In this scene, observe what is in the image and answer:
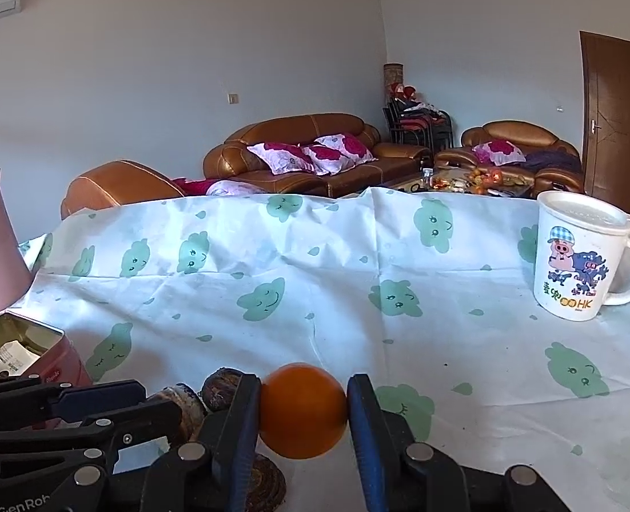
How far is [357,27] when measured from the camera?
3696 millimetres

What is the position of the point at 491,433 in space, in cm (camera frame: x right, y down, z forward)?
(10.3, 9.9, 16.5)

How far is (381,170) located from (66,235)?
271.5 centimetres

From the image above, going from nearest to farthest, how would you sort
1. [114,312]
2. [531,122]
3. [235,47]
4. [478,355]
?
[478,355] < [114,312] < [235,47] < [531,122]

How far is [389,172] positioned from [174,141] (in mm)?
1796

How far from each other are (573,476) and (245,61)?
3.348 meters

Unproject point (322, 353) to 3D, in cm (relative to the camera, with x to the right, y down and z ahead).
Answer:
(0.5, 7.1, 24.9)

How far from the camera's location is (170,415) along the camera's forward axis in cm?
14.9

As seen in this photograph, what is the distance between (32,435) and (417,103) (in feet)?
14.714

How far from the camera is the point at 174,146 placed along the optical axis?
8.257ft

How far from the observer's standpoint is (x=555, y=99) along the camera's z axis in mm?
2979

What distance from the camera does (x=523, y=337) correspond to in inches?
9.52

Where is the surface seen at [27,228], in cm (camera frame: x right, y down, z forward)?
(-192.1, -24.9, 177.9)

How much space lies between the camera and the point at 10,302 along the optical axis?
0.369 metres

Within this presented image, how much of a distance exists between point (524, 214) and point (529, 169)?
313.3 centimetres

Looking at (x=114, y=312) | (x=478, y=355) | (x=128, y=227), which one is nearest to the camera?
(x=478, y=355)

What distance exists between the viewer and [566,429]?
0.154 meters

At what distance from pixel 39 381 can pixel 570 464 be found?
308 mm

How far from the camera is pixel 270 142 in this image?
2.820m

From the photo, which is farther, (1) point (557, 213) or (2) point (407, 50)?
(2) point (407, 50)

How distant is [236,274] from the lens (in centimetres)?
38.0

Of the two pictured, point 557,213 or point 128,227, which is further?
point 128,227

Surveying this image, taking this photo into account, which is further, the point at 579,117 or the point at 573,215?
the point at 579,117
